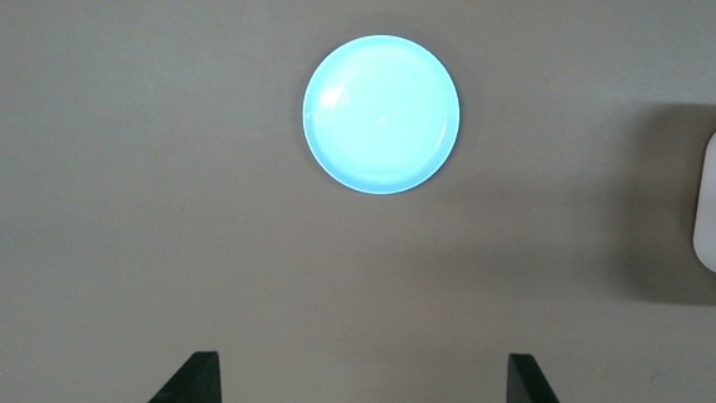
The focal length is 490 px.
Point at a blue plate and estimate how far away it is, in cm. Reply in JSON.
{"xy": [381, 116], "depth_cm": 58.8}
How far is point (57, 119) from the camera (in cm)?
58.6
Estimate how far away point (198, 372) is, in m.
0.14
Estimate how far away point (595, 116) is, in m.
0.60
